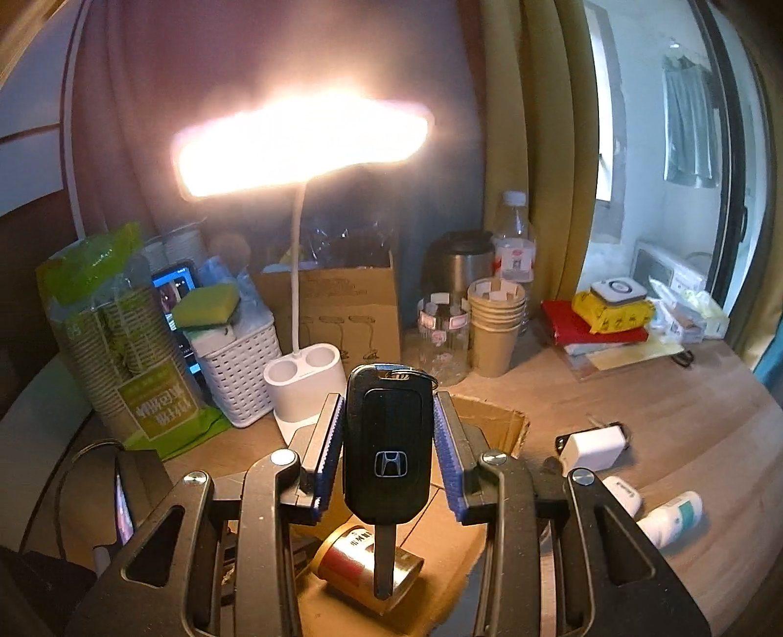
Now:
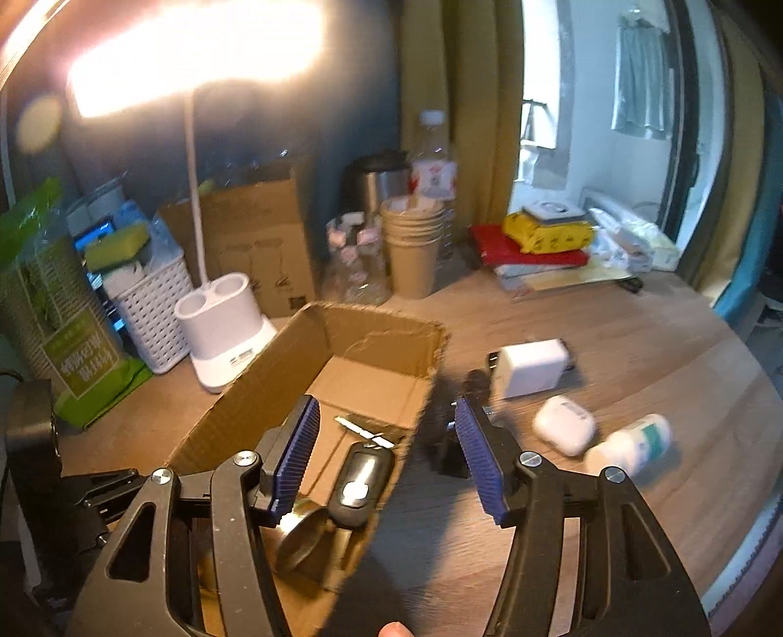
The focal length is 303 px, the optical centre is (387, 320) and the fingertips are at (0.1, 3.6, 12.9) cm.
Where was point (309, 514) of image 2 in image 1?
[412, 568]
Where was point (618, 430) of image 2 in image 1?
[659, 507]
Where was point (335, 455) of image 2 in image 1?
[424, 516]
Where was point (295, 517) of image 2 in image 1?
[401, 570]
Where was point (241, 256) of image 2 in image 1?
[332, 327]
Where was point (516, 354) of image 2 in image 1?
[583, 441]
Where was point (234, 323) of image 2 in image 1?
[321, 389]
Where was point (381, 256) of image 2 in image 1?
[467, 338]
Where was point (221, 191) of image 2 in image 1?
[321, 270]
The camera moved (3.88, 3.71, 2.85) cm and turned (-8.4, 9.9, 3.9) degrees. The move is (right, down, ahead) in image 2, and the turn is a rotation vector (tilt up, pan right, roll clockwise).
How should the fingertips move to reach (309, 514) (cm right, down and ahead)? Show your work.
Match in image 1: (412, 568)
Lens distortion: too large to triangulate
Estimated depth ≈ 13.7 cm
Right of the camera ≈ -4.3 cm
Down from the camera ≈ 10.7 cm
From the fingertips = (right, down, depth) - fingertips = (-4.3, 10.7, 13.7) - (0.1, 3.6, 12.9) = (-4.4, 7.1, 0.8) cm
Would the fingertips close on that exact spot? no
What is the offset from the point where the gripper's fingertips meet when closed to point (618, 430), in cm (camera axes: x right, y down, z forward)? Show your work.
Match in image 1: (659, 507)
Lens distortion: too large to triangulate
Estimated depth ≈ 17.6 cm
Right of the camera ≈ 18.4 cm
Down from the camera ≈ 8.8 cm
From the fingertips = (right, down, depth) - fingertips = (18.4, 8.8, 17.6) - (0.1, 3.6, 12.9) = (18.3, 5.2, 4.7) cm
Would the fingertips close on that exact spot? no
